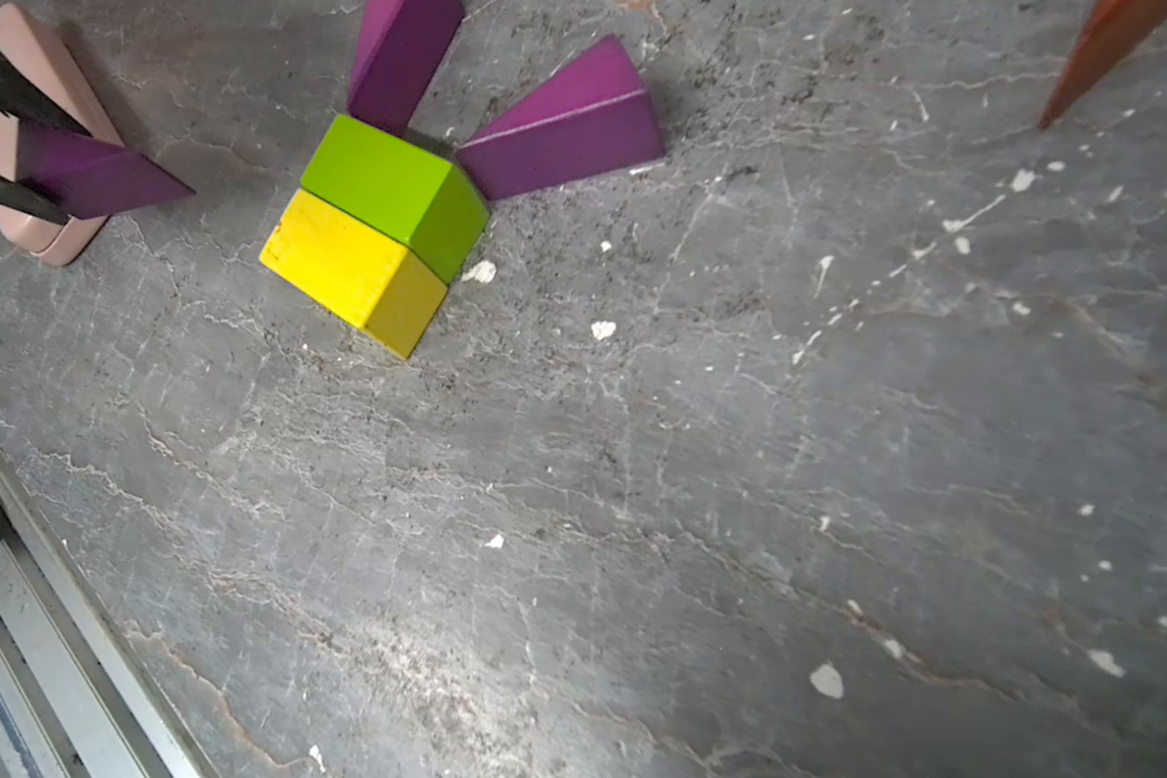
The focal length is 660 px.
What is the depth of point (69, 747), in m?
0.271
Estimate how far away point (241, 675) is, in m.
0.242
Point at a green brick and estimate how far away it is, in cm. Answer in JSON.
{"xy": [407, 192], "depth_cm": 22.0}
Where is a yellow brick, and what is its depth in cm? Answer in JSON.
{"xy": [348, 266], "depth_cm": 22.4}
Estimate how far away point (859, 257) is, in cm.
18.5
